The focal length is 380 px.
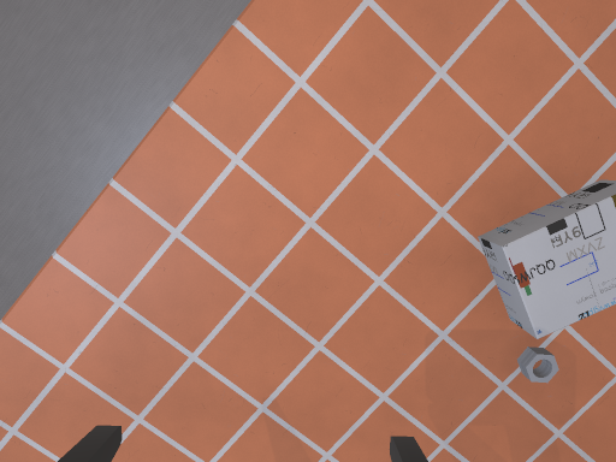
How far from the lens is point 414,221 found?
0.234m

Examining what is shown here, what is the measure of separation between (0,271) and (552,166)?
129.7cm

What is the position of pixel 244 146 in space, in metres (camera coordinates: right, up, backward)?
(-0.037, 0.049, -0.221)

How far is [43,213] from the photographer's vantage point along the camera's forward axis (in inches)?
40.50

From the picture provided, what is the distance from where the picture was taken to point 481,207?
0.768 ft

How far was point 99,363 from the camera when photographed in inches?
9.52

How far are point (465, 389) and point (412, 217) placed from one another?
0.124 m

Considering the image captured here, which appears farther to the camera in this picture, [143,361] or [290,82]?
[143,361]

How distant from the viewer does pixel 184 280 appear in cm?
23.4

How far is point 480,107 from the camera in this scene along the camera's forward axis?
223 millimetres

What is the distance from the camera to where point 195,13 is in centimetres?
95.6

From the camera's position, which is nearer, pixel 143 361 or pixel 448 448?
pixel 143 361

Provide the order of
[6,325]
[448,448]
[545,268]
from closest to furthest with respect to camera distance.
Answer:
[545,268]
[6,325]
[448,448]

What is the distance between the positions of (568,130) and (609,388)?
17.7 cm

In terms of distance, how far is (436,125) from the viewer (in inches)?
8.82

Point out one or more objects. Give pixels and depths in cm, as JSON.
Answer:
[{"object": "box", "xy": [557, 260], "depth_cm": 21.1}, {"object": "nut", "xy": [544, 367], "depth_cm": 25.1}]

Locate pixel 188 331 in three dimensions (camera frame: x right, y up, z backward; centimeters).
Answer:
(-7.5, -6.3, -24.0)

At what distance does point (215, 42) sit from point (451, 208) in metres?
0.929
